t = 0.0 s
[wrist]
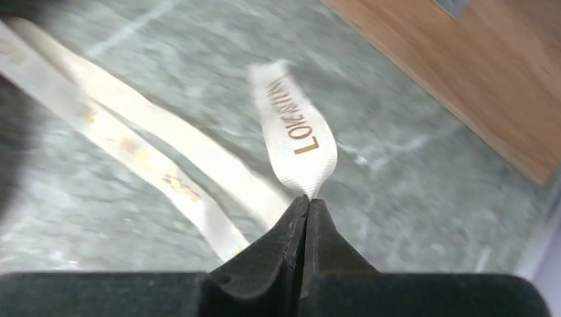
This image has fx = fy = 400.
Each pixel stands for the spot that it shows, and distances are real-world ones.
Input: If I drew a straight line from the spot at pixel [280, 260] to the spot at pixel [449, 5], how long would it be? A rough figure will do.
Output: 34 centimeters
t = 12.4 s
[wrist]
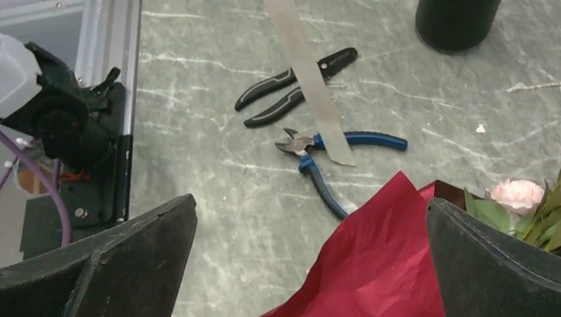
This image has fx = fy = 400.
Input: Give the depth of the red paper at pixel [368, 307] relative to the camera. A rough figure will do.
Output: 31 centimeters
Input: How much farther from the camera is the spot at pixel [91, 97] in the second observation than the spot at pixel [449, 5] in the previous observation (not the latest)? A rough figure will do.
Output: 22 centimeters
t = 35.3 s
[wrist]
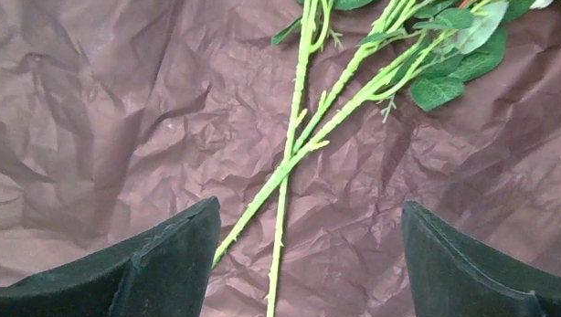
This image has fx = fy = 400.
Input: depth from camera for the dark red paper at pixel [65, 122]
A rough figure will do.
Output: 31 centimeters
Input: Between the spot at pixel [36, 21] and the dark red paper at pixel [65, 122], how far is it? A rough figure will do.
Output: 7 centimeters
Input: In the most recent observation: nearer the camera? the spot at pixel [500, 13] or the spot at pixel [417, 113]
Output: The spot at pixel [500, 13]
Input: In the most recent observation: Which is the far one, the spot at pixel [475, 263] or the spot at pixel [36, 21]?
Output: The spot at pixel [36, 21]
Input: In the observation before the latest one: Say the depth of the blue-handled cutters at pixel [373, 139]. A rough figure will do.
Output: 46 centimeters
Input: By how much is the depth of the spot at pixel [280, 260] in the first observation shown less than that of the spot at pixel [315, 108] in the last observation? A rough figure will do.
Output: 20 centimeters
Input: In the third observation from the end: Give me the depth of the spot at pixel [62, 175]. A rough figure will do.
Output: 32 centimeters
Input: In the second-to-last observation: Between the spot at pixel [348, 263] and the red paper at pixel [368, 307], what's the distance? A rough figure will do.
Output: 4 centimeters
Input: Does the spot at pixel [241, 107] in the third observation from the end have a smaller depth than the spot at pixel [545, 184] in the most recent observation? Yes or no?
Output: No
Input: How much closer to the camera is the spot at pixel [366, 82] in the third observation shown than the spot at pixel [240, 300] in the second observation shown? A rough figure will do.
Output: 15 centimeters
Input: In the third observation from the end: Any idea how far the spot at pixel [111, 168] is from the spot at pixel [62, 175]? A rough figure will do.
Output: 3 centimeters
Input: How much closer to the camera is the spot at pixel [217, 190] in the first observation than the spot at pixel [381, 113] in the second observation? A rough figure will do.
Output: 15 centimeters
